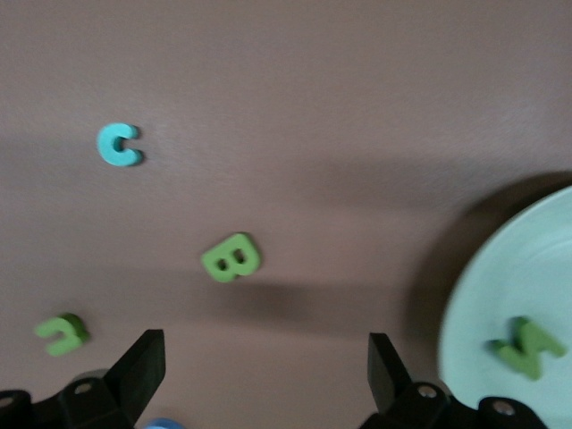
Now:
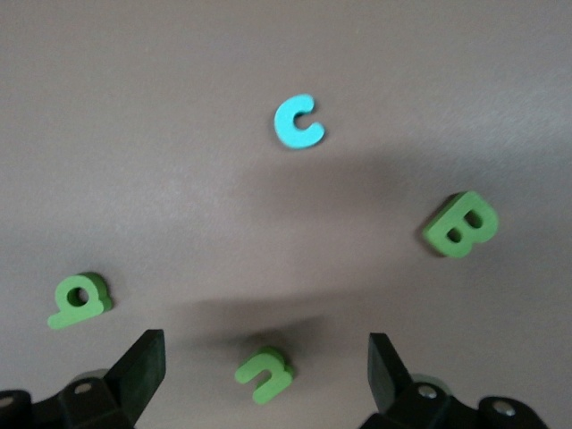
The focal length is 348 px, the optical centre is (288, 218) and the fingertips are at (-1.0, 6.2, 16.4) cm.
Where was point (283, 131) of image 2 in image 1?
[104, 151]
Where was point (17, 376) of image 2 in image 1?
out of view
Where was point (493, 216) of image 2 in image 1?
[255, 257]
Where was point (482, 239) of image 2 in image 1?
[243, 273]
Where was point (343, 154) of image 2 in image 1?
[151, 178]
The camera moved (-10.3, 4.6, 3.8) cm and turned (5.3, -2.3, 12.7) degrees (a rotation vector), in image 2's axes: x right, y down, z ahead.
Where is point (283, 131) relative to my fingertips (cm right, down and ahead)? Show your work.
In image 1: (104, 151)
Lens distortion: small
With the camera's turn undone = (104, 151) rotated by (-5.3, 2.3, -12.7) degrees = (116, 224)
Parallax in x = 116 - 283 = -167 px
Pixels from centre = 116 - 288 = -172 px
Depth = (focal length * move right - pixels from centre * move ahead) / parallax = (348 * (-10.3) - (-172) * 3.8) / (-167) = (-3584.4 - (-653.6)) / (-167) = -2930.8 / (-167) = 17.5 cm
Right of the camera = (x - centre x) * depth / focal length = (283 - 288) * 17.5 / 348 = -0.3 cm
Down from the camera = (y - centre y) * depth / focal length = (131 - 218) * 17.5 / 348 = -4.4 cm
From the fingertips = (right, down, depth) - fingertips = (-0.3, -4.4, 17.5) - (-1.0, 6.2, 16.4) = (0.7, -10.6, 1.1) cm
Between the fingers? no
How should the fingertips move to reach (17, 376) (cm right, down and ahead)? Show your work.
In image 1: out of view, so can't triangulate
Depth by eye: about 19.2 cm
Right of the camera: about -15.1 cm
Down from the camera: about 8.8 cm
From the fingertips = (right, down, depth) - fingertips = (-15.1, 8.8, 19.2) - (-1.0, 6.2, 16.4) = (-14.1, 2.6, 2.8) cm
Between the fingers? no
